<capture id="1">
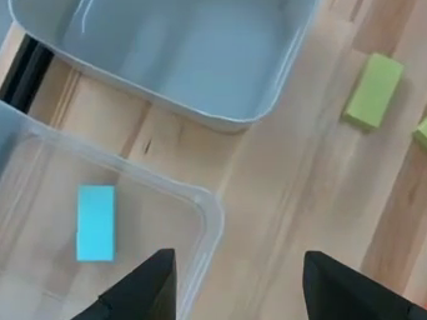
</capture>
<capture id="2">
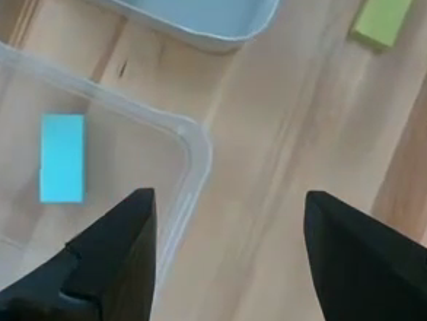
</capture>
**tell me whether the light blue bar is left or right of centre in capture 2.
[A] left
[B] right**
A

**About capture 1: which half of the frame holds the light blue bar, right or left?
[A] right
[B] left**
B

